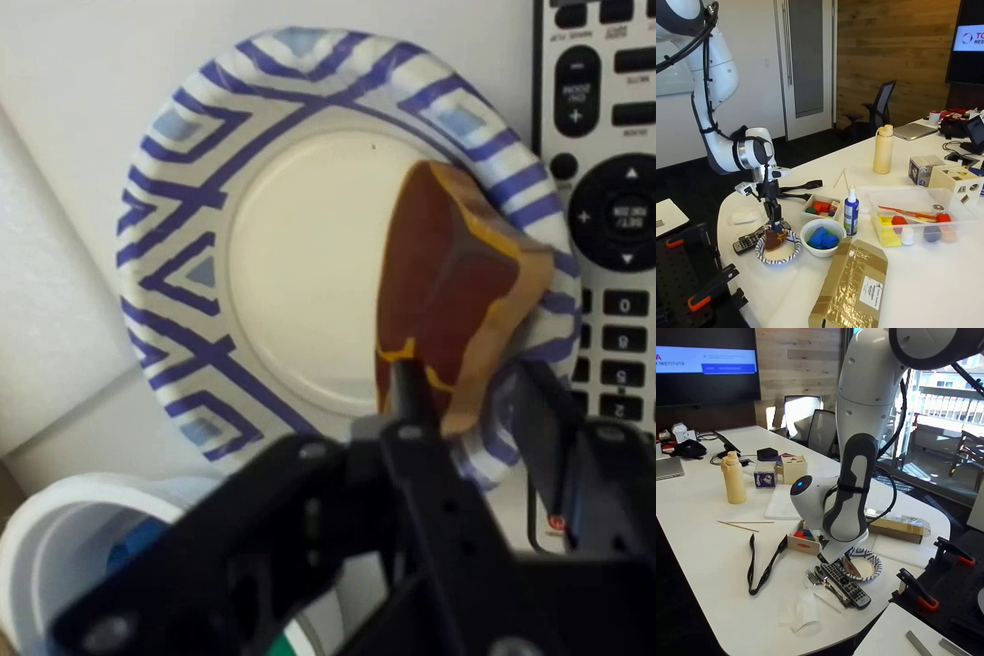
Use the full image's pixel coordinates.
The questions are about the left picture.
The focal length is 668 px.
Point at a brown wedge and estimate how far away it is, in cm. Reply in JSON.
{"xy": [440, 282], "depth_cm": 16.0}
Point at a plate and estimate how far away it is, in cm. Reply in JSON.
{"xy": [304, 265], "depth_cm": 23.2}
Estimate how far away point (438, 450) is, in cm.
12.1
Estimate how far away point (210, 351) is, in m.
0.241
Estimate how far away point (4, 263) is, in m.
0.288
